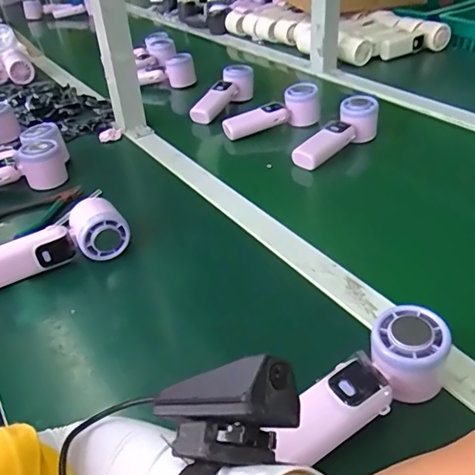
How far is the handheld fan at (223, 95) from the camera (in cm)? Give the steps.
Edges: (189, 112), (253, 74)
True span ≈ 13.8 cm
Span in pixels = √((253 - 189)² + (112 - 74)²) = 74 px
Focal length ≈ 490 px
Depth = focal length × true span / span in pixels = 490 × 13.8 / 74 = 91.4 cm
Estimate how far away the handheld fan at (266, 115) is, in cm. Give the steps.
Edges: (222, 122), (320, 103)
True span ≈ 16.7 cm
Span in pixels = √((320 - 222)² + (122 - 103)²) = 100 px
Depth = focal length × true span / span in pixels = 490 × 16.7 / 100 = 81.8 cm
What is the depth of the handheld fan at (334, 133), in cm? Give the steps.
Edges: (376, 99), (306, 169)
True span ≈ 15.1 cm
Span in pixels = √((376 - 306)² + (169 - 99)²) = 99 px
Depth = focal length × true span / span in pixels = 490 × 15.1 / 99 = 74.7 cm
